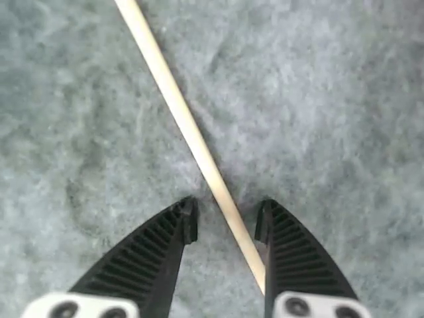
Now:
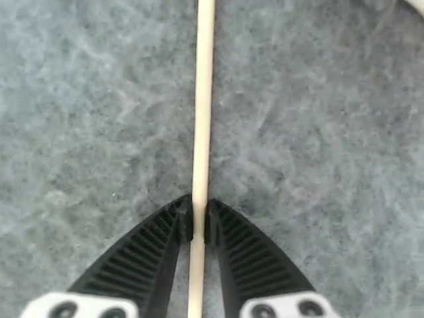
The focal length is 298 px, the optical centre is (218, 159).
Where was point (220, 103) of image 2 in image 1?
[162, 29]
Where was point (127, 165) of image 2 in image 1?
[58, 95]
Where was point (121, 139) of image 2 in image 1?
[50, 65]
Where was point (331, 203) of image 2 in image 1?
[281, 151]
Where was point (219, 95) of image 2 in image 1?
[161, 20]
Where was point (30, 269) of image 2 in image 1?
out of view
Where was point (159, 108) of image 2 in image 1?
[92, 32]
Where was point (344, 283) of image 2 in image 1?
hidden
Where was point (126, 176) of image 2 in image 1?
[57, 107]
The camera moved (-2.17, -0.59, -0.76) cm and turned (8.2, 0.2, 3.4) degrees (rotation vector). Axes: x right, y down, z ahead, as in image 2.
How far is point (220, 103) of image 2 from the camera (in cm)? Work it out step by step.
Match in image 1: (162, 29)
Lens distortion: small
Corrected for the turn = (162, 29) rotated by (-8.2, -0.2, -3.4) degrees = (158, 80)
Disparity in x = 158 − 220 = -62 px
Pixels from centre = 158 − 218 = -60 px
Depth = (focal length × move right − pixels from centre × move ahead) ÷ disparity = (298 × (-2.17) − (-60) × (-0.76)) ÷ (-62) = (-646.66 − 45.6) ÷ (-62) = -692.26 ÷ (-62) = 11.2 cm
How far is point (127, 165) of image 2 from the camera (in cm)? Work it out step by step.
Match in image 1: (58, 95)
Lens distortion: small
Corrected for the turn = (58, 95) rotated by (-8.2, -0.2, -3.4) degrees = (57, 148)
Disparity in x = 57 − 127 = -70 px
Pixels from centre = 57 − 218 = -161 px
Depth = (focal length × move right − pixels from centre × move ahead) ÷ disparity = (298 × (-2.17) − (-161) × (-0.76)) ÷ (-70) = (-646.66 − 122.36) ÷ (-70) = -769.02 ÷ (-70) = 11.0 cm
